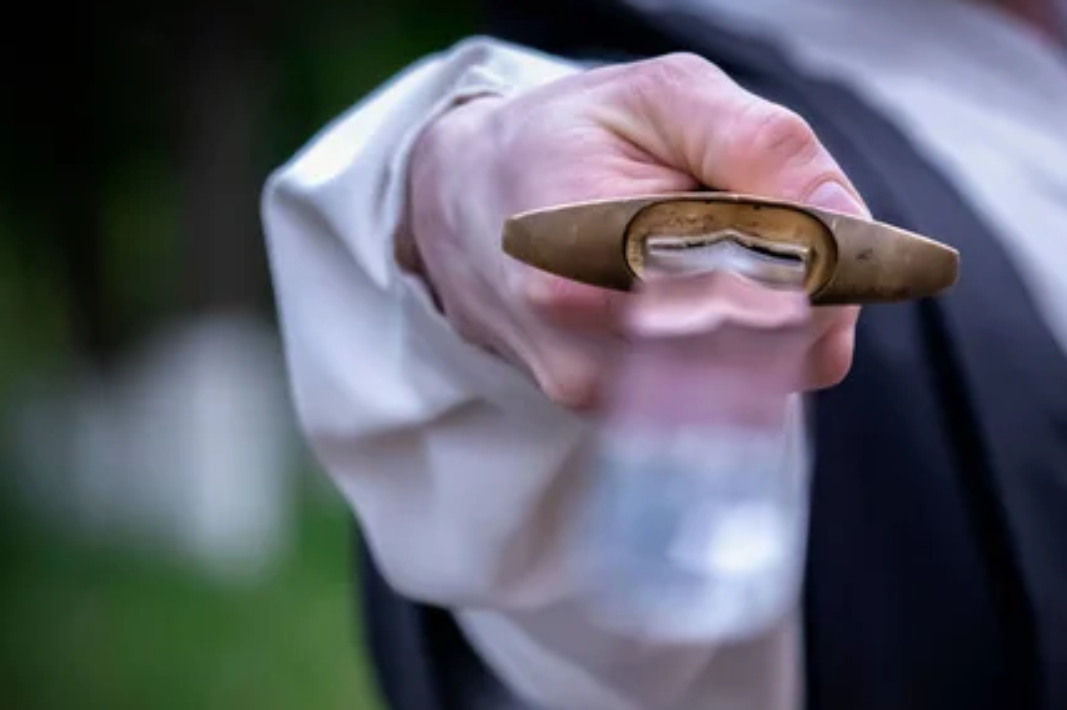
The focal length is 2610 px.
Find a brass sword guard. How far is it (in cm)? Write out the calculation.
Location: (744, 222)
Endpoints: (504, 227), (958, 262)
Apparent span = √((958 - 504)² + (262 - 227)²) = 455 px
True span ≈ 9.8 cm
Distance from the camera = focal length × true span / apparent span = 2610 × 9.8 / 455 = 56.2 cm
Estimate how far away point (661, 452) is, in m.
0.56
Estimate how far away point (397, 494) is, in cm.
75.4
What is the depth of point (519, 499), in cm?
72.1
